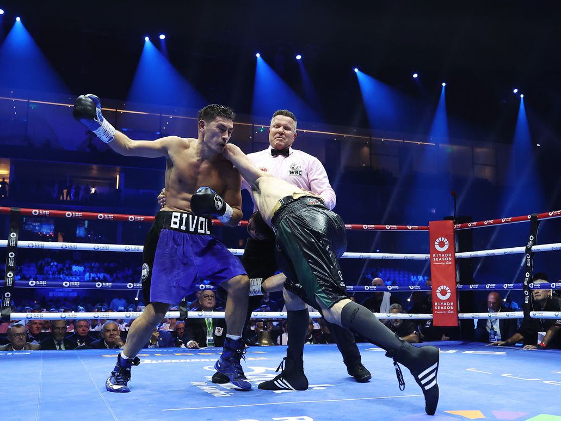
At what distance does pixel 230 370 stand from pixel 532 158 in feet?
56.4

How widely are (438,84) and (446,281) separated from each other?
1247cm

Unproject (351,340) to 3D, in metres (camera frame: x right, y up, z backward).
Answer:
(0.35, -0.65, -2.58)

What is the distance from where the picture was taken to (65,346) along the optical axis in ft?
14.9

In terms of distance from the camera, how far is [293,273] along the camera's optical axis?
210 centimetres

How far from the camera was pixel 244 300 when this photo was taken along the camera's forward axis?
97.8 inches

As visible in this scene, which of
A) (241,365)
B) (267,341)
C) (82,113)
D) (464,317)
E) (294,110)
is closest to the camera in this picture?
(82,113)

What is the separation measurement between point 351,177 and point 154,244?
46.1 feet

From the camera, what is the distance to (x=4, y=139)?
1310cm

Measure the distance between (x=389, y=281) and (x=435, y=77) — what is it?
6.14m

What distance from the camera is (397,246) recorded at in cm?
1648

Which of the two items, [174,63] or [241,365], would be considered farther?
[174,63]

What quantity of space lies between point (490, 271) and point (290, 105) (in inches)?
324

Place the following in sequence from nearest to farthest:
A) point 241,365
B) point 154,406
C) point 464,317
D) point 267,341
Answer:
point 154,406 → point 241,365 → point 464,317 → point 267,341

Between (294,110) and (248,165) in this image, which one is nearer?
(248,165)

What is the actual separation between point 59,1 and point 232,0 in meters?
3.96

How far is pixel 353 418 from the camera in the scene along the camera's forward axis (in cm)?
168

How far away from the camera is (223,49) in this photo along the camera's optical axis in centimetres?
1396

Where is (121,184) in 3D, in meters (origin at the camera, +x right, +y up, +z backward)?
(-4.48, 0.72, -14.35)

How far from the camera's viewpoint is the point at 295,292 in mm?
2109

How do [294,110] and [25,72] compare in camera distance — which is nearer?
[25,72]

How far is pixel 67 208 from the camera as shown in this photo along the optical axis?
524 inches

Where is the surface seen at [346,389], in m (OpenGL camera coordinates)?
(0.28, -0.77, -2.22)
